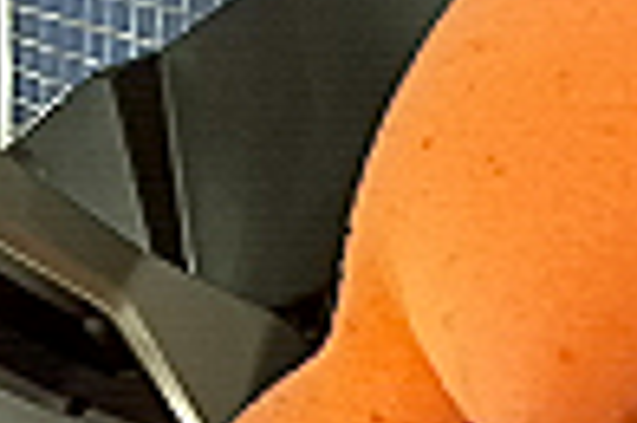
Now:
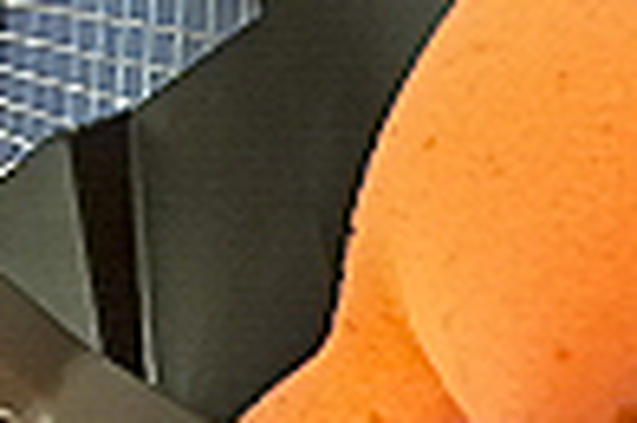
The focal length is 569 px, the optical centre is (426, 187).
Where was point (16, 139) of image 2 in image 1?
[33, 74]
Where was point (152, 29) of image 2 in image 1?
out of view
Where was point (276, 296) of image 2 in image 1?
[295, 208]
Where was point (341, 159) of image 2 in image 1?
[349, 96]
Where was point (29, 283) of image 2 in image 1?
[82, 201]
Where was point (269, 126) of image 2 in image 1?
[286, 68]
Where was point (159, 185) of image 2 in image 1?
[190, 118]
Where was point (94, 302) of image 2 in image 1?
[140, 212]
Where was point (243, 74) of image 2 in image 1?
[262, 22]
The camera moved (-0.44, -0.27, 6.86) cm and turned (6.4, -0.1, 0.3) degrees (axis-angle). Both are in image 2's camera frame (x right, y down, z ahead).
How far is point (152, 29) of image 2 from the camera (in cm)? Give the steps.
Same point in image 1: out of view, so can't triangulate
Estimated depth ≈ 72.0 cm
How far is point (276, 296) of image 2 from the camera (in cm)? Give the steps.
Same point in image 1: (295, 208)
Lens distortion: small
Corrected for the turn = (295, 208) rotated by (-6.4, 0.1, -0.3) degrees = (295, 273)
Shift in y = 273 − 296 = -23 px
Pixels from centre = 273 − 187 = 86 px
Depth = (focal length × move down − pixels from centre × move ahead) ÷ shift = (569 × (-0.27) − 86 × 6.86) ÷ (-23) = (-153.63 − 589.96) ÷ (-23) = -743.59 ÷ (-23) = 32.3 cm
